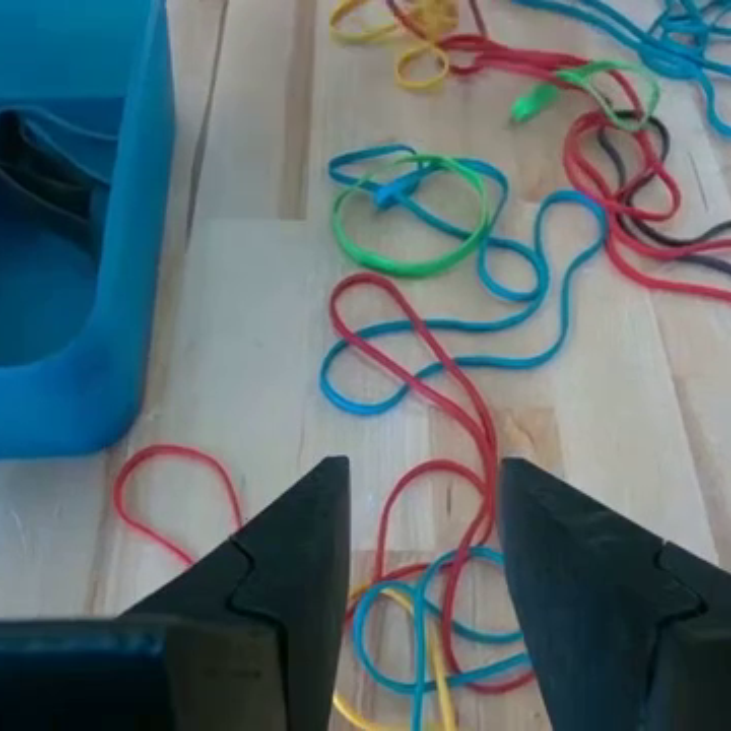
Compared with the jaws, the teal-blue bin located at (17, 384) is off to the left.
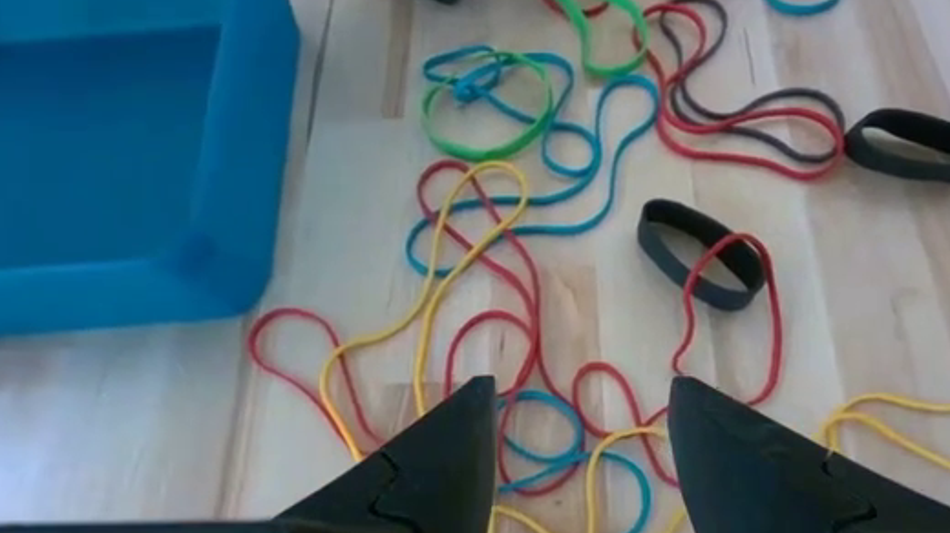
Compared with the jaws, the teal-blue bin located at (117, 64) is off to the left.
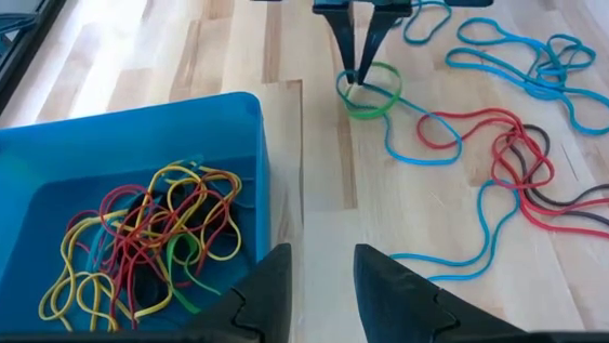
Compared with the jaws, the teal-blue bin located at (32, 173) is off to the left.
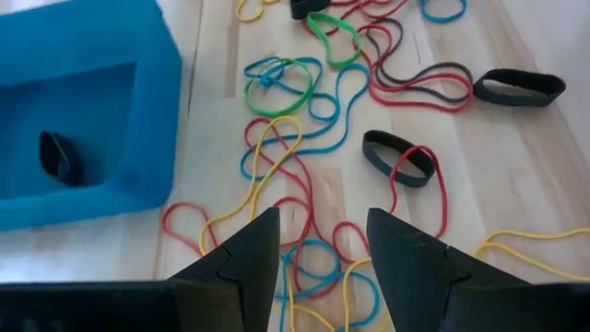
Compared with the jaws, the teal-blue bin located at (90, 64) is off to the left.
